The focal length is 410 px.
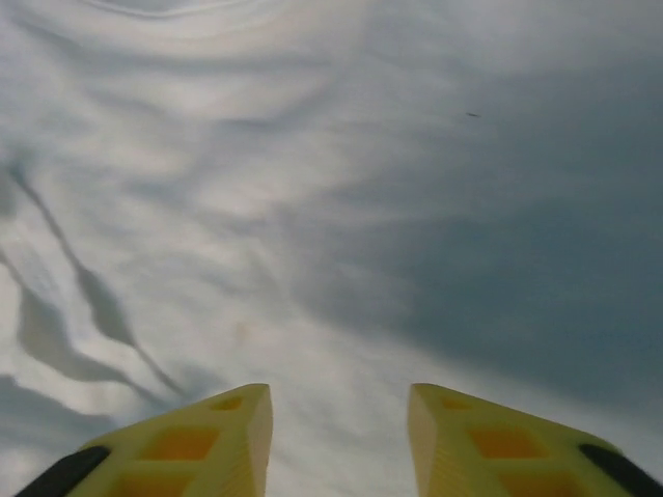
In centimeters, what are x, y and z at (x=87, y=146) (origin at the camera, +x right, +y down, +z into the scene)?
(-10.3, -4.3, 17.1)

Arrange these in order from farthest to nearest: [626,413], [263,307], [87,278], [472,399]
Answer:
[87,278] → [263,307] → [626,413] → [472,399]

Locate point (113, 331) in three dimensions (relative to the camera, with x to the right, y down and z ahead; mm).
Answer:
(-88, 33, 163)

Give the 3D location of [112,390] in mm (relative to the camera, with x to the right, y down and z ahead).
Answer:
(-88, 57, 161)

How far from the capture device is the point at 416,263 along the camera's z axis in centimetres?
13.1

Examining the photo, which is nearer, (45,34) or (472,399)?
(472,399)

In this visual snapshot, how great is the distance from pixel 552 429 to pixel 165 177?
150mm

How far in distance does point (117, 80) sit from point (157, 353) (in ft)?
0.371

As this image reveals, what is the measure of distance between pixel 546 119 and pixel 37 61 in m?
0.210

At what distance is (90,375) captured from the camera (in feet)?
0.539

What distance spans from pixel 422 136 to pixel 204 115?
0.083 m

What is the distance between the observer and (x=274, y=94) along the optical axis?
14.8 centimetres

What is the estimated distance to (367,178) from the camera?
137 mm

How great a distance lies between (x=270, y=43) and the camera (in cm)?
15.0

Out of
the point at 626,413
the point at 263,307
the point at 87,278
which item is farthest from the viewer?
the point at 87,278

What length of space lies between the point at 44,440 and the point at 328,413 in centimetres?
12.7

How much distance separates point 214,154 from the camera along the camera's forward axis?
15.4cm

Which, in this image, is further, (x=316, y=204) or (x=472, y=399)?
(x=316, y=204)

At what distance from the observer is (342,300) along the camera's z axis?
137 mm

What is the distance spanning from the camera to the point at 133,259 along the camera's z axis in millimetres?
162

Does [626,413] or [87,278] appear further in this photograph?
[87,278]

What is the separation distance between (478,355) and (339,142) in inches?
3.27

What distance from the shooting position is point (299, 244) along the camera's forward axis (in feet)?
0.468
